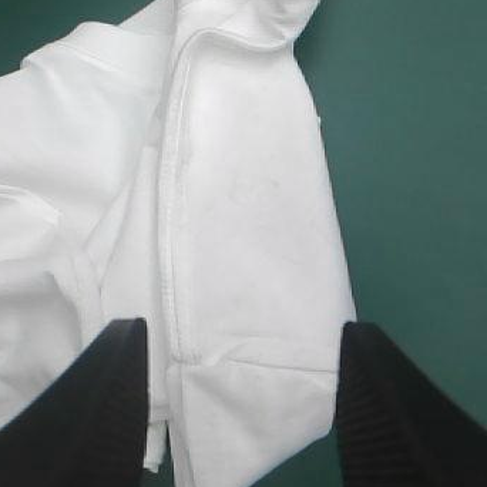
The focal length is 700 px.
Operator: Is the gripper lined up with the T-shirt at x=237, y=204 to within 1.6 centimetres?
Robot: No
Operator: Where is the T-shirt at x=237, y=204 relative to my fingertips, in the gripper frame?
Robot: Left 0.1 centimetres, then down 2.7 centimetres, then forward 14.3 centimetres
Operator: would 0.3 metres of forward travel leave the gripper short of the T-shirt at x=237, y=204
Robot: No
